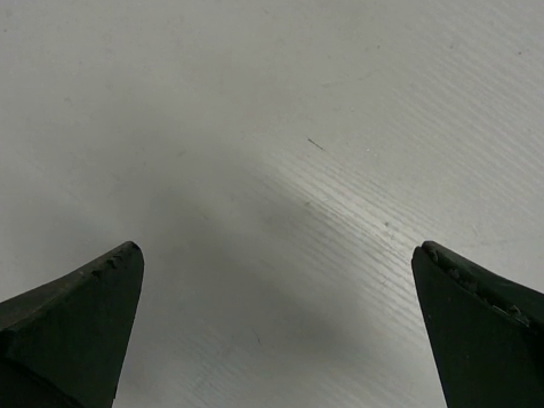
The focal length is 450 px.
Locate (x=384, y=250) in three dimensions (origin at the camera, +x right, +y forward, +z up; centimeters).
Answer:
(5.4, 21.4, -2.2)

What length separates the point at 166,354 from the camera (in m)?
0.216

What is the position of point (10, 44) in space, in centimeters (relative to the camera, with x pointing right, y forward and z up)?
(-13.4, 22.7, 8.2)

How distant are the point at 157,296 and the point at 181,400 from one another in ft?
0.162

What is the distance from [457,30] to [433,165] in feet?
0.230

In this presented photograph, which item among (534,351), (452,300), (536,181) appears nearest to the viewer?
(534,351)

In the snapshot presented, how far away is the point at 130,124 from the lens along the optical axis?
0.223 meters

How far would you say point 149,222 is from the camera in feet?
0.721

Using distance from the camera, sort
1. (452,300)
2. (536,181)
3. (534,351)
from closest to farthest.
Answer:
(534,351) < (452,300) < (536,181)

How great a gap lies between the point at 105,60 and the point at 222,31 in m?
0.061

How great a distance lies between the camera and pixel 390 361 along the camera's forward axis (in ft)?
0.693

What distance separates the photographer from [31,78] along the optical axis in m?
0.226

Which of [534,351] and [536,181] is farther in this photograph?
[536,181]

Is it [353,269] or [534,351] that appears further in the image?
[353,269]

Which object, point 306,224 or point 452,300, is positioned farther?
point 306,224

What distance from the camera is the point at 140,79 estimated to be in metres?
0.224

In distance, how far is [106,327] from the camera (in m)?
0.120

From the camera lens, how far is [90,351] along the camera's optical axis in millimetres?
110

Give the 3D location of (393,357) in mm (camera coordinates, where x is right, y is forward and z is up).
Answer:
(57, 211, -71)

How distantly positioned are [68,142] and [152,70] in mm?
55

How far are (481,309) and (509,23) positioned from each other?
181mm

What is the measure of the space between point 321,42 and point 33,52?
147 mm

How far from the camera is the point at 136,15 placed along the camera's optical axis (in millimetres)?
226
